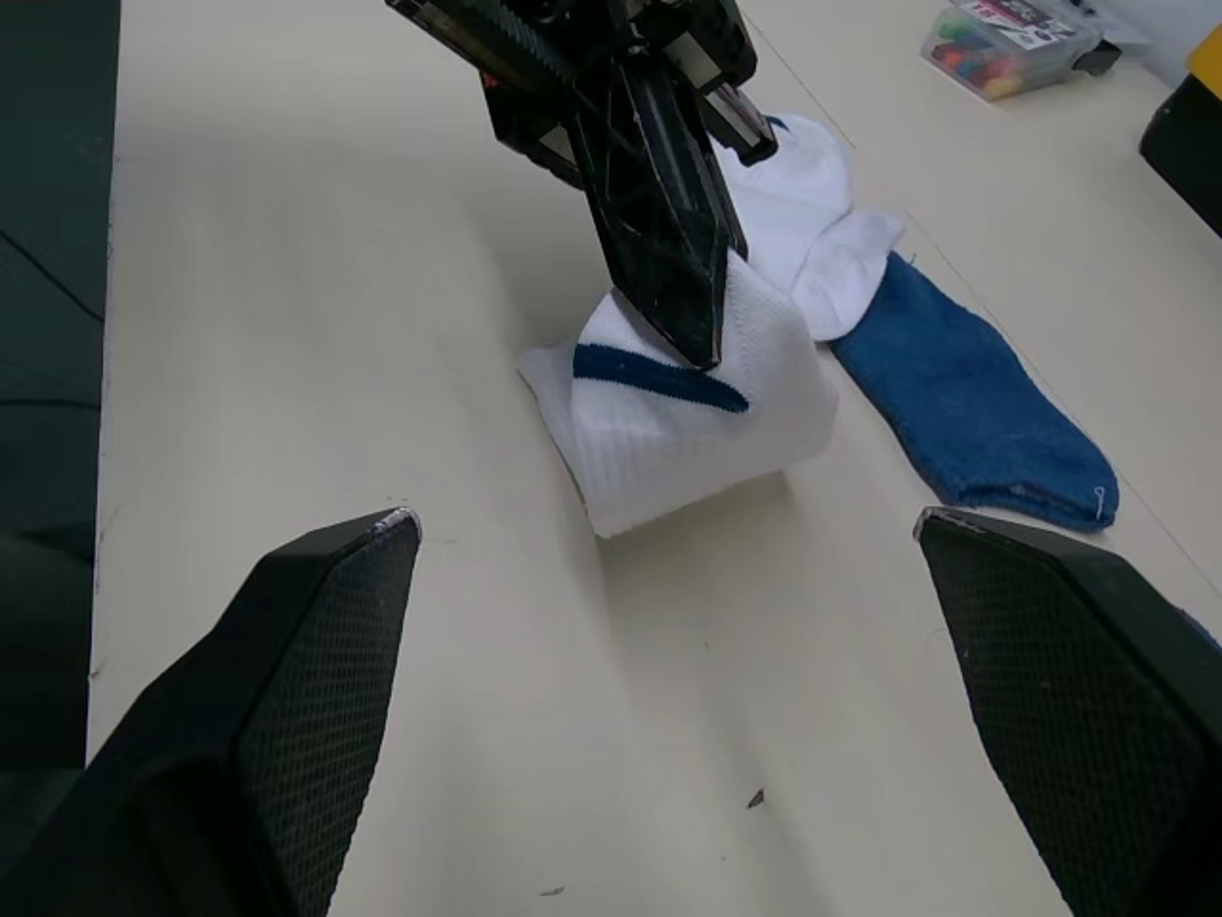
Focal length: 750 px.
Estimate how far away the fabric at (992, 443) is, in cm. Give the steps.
Physical span ~ 12.4 cm
Edges: (873, 304), (1065, 527)
Apparent span = sqrt((1065 - 873)**2 + (527 - 304)**2) = 294 px
Distance = focal length * physical span / apparent span = 750 * 12.4 / 294 = 31.6 cm
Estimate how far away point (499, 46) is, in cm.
17.4
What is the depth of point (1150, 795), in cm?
6.1
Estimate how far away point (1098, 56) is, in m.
0.58
